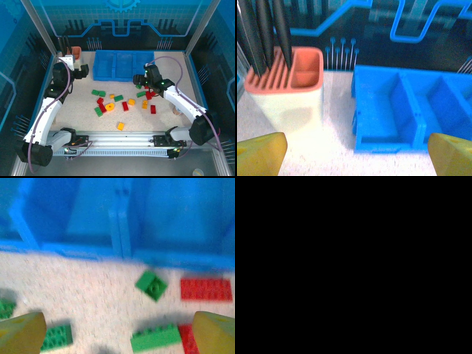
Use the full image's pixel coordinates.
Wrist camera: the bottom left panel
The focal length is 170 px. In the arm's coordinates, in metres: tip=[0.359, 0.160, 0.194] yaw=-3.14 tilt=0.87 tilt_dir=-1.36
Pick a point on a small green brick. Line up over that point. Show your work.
Small green brick: pixel (151, 285)
Spot straight below the gripper: (146, 323)
Error right in the image ≈ 0.012 m
Error up in the image ≈ 0.054 m
Image right, in the arm's axes = (cos(yaw), sin(yaw)) = (cos(-3.14), sin(-3.14)) = (-1.000, -0.002)
Image up, in the arm's axes = (-sin(yaw), cos(yaw)) = (0.002, -1.000)
Move = error right · image right + error up · image up = 0.012 · (-1.000, -0.002) + 0.054 · (0.002, -1.000) = (-0.012, -0.054) m
Target = tip + move = (0.359, 0.160) + (-0.012, -0.054) = (0.347, 0.106) m
Distance to move = √((-0.012)² + (-0.054)²) = 0.055 m
Lined up already (within 0.02 m)? 0.055 ≥ 0.02, so no
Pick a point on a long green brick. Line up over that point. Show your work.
Long green brick: pixel (155, 339)
Spot straight below the gripper: (146, 323)
Error right in the image ≈ 0.013 m
Error up in the image ≈ -0.019 m
Image right, in the arm's axes = (cos(yaw), sin(yaw)) = (cos(-3.14), sin(-3.14)) = (-1.000, -0.002)
Image up, in the arm's axes = (-sin(yaw), cos(yaw)) = (0.002, -1.000)
Move = error right · image right + error up · image up = 0.013 · (-1.000, -0.002) + (-0.019) · (0.002, -1.000) = (-0.013, 0.019) m
Target = tip + move = (0.359, 0.160) + (-0.013, 0.019) = (0.346, 0.179) m
Distance to move = √((-0.013)² + 0.019²) = 0.023 m
Lined up already (within 0.02 m)? 0.023 ≥ 0.02, so no
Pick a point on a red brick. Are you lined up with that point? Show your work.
Red brick: pixel (206, 289)
Spot straight below the gripper: (146, 323)
Error right in the image ≈ 0.087 m
Error up in the image ≈ 0.043 m
Image right, in the arm's axes = (cos(yaw), sin(yaw)) = (cos(-3.14), sin(-3.14)) = (-1.000, -0.002)
Image up, in the arm's axes = (-sin(yaw), cos(yaw)) = (0.002, -1.000)
Move = error right · image right + error up · image up = 0.087 · (-1.000, -0.002) + 0.043 · (0.002, -1.000) = (-0.087, -0.043) m
Target = tip + move = (0.359, 0.160) + (-0.087, -0.043) = (0.272, 0.117) m
Distance to move = √((-0.087)² + (-0.043)²) = 0.097 m
Lined up (within 0.02 m)? 0.097 ≥ 0.02, so no
